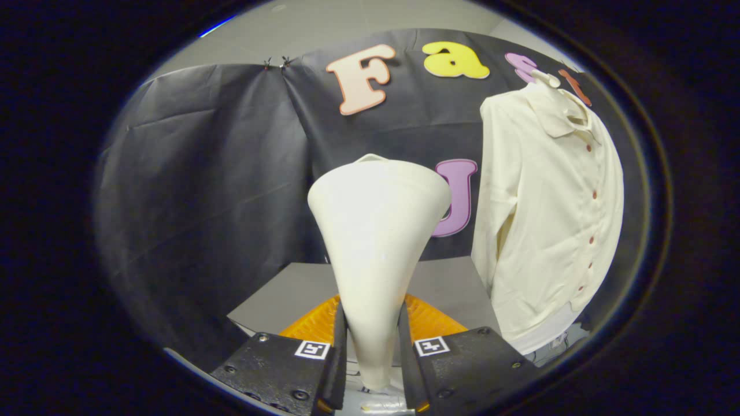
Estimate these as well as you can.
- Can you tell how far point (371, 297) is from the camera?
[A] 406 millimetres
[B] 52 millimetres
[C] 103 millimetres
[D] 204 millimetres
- C
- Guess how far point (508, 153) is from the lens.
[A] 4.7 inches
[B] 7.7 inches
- B
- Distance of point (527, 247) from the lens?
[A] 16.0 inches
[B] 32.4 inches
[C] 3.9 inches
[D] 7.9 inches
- D
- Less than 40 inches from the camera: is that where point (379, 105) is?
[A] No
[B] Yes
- B
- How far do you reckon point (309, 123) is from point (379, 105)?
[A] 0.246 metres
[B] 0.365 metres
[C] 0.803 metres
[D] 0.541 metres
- A
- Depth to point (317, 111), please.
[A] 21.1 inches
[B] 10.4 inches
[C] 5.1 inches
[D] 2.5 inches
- A
